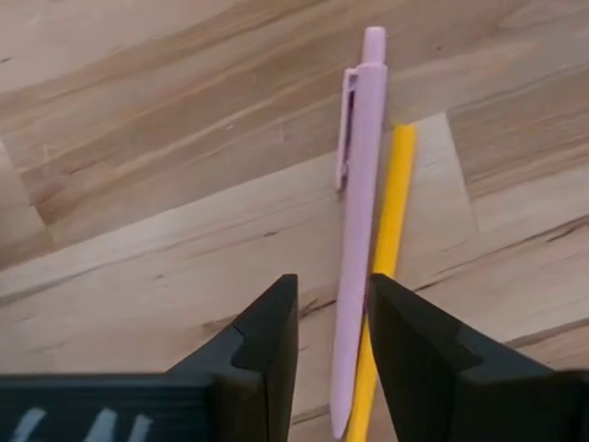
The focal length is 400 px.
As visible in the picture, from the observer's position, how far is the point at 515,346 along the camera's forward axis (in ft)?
0.477

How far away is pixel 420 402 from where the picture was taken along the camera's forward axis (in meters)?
0.070

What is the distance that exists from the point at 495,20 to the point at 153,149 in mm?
117

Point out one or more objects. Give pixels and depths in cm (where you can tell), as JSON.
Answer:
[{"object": "pale pink pen", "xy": [357, 209], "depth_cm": 13.4}, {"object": "yellow-orange pencil", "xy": [381, 269]}]

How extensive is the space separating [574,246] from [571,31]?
0.231 feet

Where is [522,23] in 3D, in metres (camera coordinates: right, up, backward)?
(0.071, 0.061, -0.122)

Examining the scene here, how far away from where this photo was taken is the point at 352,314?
14.2 cm

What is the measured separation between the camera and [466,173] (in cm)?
13.2

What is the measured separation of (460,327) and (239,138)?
0.298 ft

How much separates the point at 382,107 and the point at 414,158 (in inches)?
0.80

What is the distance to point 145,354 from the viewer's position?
0.497ft

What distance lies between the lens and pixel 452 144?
0.428 ft

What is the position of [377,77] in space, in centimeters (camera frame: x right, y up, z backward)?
(2.6, 4.4, -12.3)

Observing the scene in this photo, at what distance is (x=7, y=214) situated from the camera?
0.141 metres

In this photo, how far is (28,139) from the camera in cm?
13.5

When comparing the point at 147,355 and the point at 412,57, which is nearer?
the point at 412,57

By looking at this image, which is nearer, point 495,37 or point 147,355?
point 495,37
